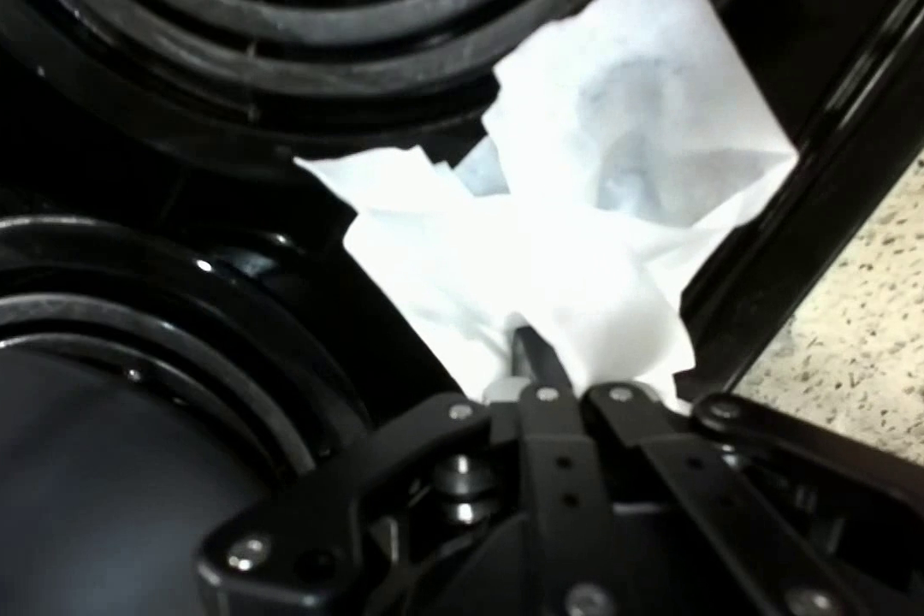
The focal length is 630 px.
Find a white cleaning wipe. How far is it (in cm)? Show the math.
Location: (555, 238)
Opposite edges: (410, 324), (778, 125)
Size in pixels = sqrt((778 - 410)**2 + (324 - 125)**2) = 418 px
Real size ~ 9.1 cm
Distance from the camera = focal length * real size / size in pixels = 630 * 9.1 / 418 = 13.7 cm
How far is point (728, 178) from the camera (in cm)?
13.5
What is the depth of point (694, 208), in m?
0.139
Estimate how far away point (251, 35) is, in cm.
14.6
